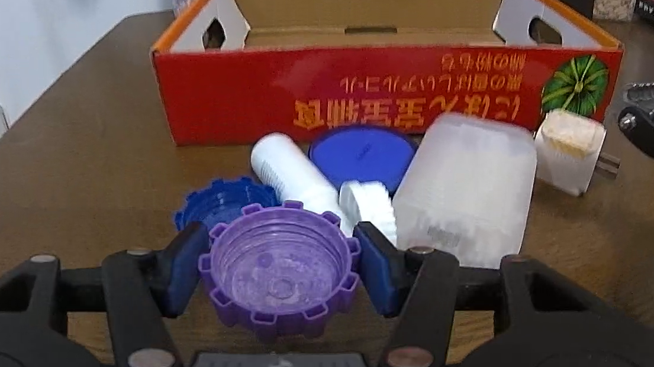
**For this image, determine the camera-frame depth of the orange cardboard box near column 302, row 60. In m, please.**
0.264 metres.

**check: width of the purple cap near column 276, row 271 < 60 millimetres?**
Yes.

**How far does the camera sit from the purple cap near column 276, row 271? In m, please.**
0.138 metres.

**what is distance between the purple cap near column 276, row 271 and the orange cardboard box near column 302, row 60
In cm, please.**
15.3 centimetres.

